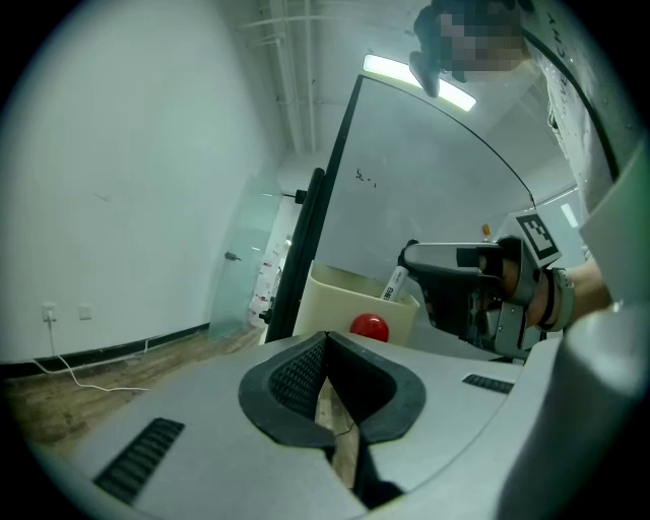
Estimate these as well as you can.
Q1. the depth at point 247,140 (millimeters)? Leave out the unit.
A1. 1534

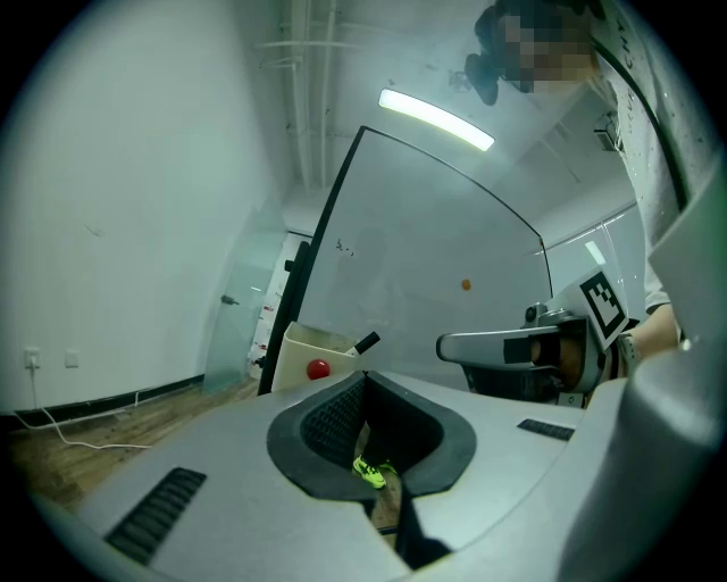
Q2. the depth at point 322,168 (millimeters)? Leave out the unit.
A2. 2411

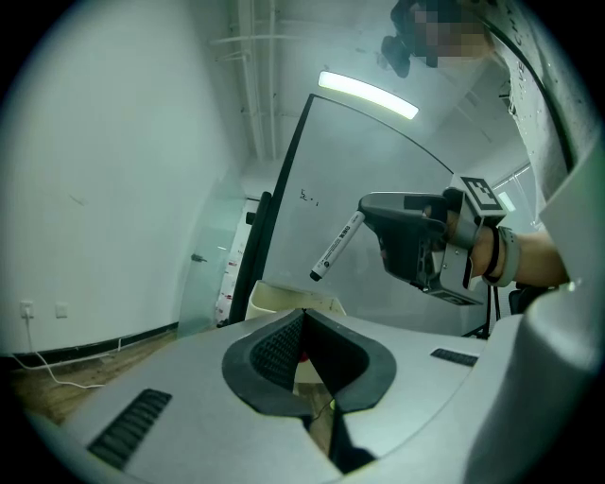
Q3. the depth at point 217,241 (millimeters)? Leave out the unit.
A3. 2166

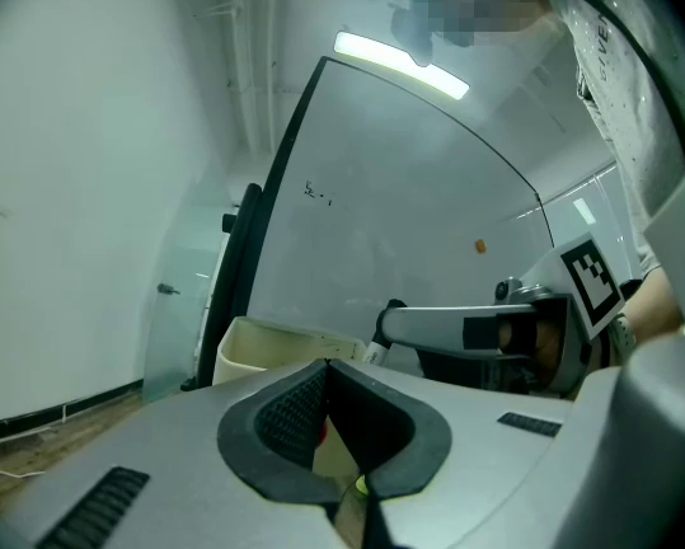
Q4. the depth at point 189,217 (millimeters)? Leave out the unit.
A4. 1653

